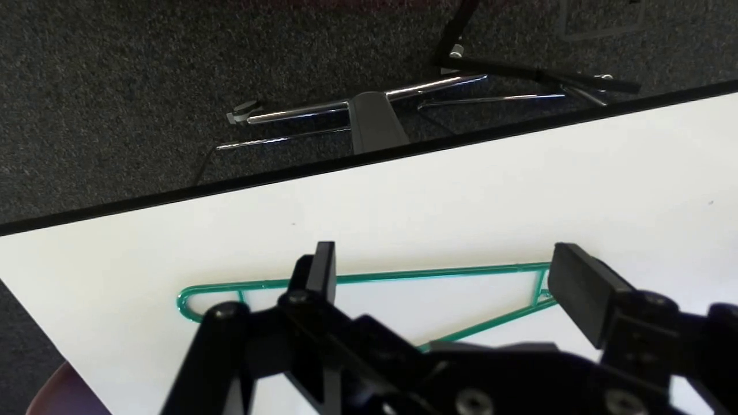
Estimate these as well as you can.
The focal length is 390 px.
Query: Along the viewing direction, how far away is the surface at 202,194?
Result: 332 millimetres
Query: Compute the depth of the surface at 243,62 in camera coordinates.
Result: 981 millimetres
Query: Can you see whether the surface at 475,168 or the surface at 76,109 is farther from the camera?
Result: the surface at 76,109
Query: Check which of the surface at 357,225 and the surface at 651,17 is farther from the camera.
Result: the surface at 651,17
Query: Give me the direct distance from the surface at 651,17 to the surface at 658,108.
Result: 935 millimetres
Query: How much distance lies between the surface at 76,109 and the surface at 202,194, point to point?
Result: 933 millimetres
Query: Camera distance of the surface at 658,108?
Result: 321 millimetres
